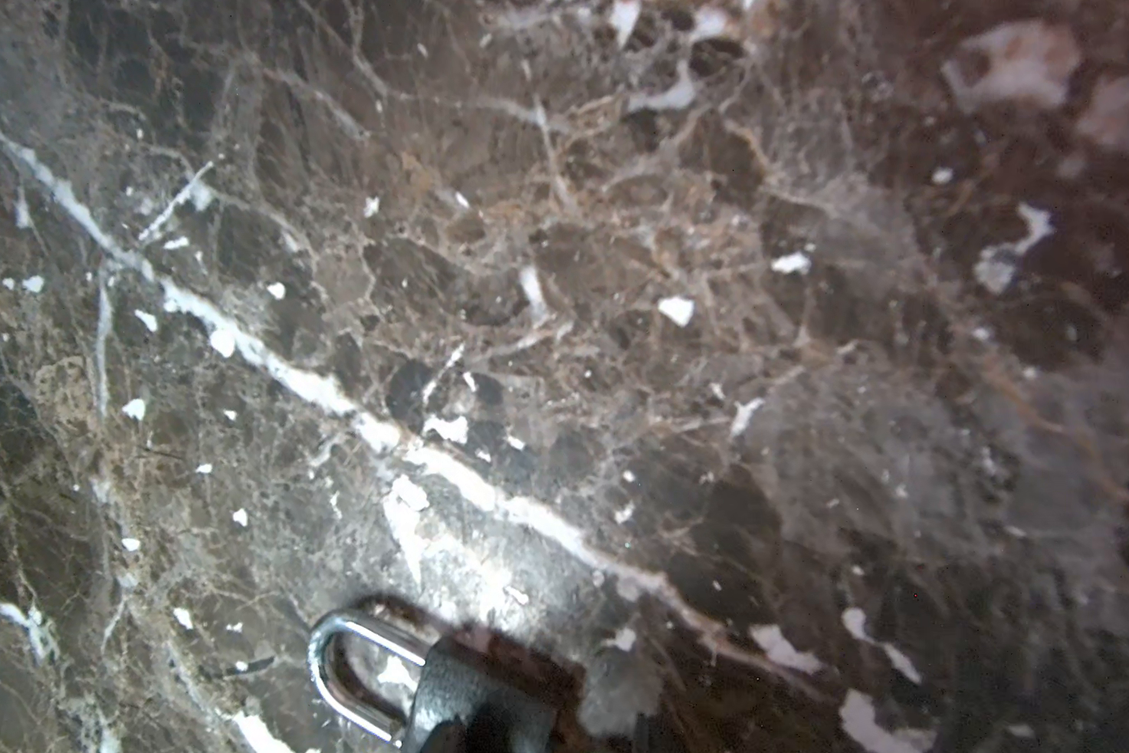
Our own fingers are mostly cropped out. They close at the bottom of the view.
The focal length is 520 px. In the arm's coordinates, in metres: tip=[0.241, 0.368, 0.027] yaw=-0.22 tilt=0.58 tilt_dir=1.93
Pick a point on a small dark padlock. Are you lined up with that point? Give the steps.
Small dark padlock: at (471, 691)
Going straight down, the gripper lands at: (546, 738)
Gap right in the picture ≈ -0.015 m
Gap up in the picture ≈ 0.007 m
Picture right, in the arm's axes = (cos(yaw), sin(yaw)) = (cos(-0.22), sin(-0.22)) = (0.976, -0.218)
Picture up, in the arm's axes = (-sin(yaw), cos(yaw)) = (0.218, 0.976)
Move = gap right × picture right + gap up × picture up = -0.015 × (0.976, -0.218) + 0.007 × (0.218, 0.976) = (-0.013, 0.010) m
Target = tip + move = (0.241, 0.368) + (-0.013, 0.010) = (0.228, 0.378) m
Distance to move = √((-0.013)² + 0.010²) = 0.016 m
Lined up (within 0.02 m)? 0.016 < 0.02, so yes
